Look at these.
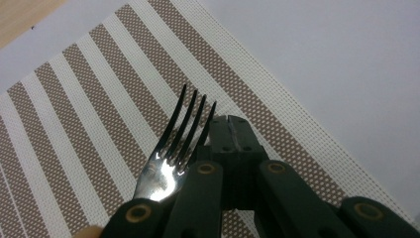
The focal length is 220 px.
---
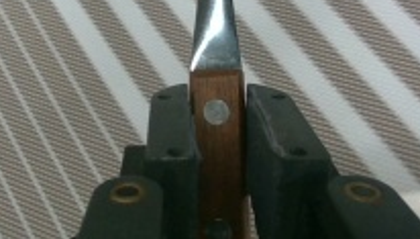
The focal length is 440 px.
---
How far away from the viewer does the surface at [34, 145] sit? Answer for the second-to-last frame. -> The depth is 13.4 cm.
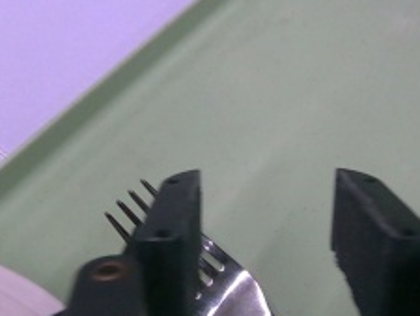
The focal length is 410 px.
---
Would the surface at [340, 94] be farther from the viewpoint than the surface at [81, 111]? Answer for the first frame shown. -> No.
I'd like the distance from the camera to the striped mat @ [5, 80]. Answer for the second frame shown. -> Its depth is about 20.8 cm.
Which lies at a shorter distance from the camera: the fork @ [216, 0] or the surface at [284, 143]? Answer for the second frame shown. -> Pretty sure it's the surface at [284, 143].
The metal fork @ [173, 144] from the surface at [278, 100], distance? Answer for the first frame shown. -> The distance is about 6.3 cm.
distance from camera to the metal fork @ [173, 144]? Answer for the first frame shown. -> Around 11.9 cm.
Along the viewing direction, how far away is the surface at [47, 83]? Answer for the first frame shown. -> 14.7 cm.
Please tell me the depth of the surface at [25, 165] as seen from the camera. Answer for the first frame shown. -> 13.2 cm or so.
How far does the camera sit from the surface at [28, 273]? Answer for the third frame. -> That's 15.6 cm.
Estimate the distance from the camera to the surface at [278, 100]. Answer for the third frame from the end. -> I'd estimate 11.9 cm.
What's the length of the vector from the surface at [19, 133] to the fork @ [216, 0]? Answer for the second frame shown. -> Roughly 13.9 cm in a straight line.
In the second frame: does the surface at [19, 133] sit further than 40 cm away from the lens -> No.
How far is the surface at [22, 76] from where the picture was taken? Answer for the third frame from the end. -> I'd estimate 15.2 cm.
